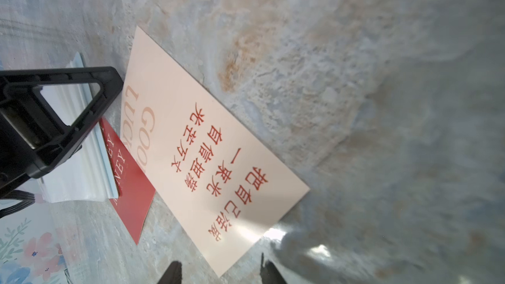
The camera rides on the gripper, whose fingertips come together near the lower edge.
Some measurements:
- the red MONEY card near (x=137, y=191) L/R of the fingertips: left
- remaining TCP advance to the red MONEY card near (x=137, y=191) (centimetres): 9.2
